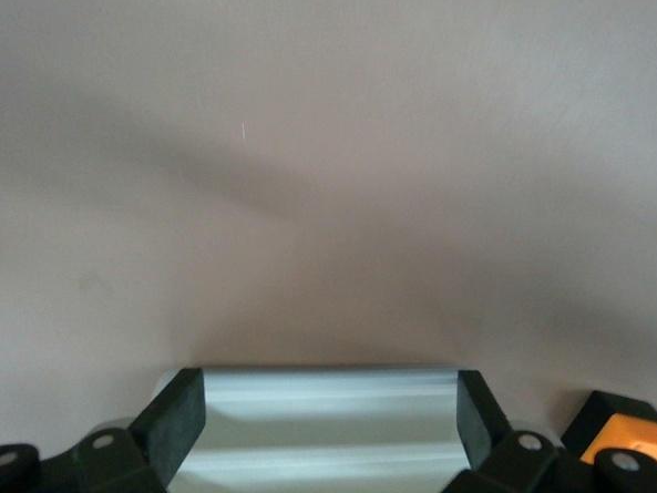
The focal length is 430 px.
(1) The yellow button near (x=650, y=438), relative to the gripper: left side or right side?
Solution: right
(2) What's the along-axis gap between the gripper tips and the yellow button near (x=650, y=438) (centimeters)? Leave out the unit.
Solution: 21.6
